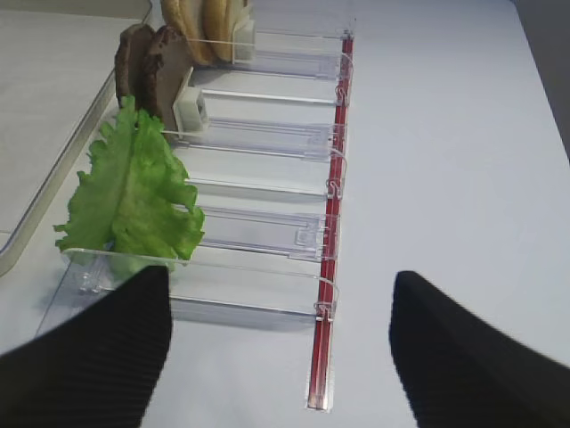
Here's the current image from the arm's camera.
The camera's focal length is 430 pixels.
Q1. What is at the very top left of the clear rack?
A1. Bread slices

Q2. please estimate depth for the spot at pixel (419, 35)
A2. 508 mm

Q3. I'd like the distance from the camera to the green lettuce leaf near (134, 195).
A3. 284 mm

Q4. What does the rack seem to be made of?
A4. Clear plastic

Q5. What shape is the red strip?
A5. It is a long, thin, straight strip.

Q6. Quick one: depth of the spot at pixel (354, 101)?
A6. 437 mm

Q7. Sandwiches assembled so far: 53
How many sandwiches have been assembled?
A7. So far, 53 sandwiches have been assembled.

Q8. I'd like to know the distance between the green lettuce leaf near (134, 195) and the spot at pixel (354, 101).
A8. 246 mm

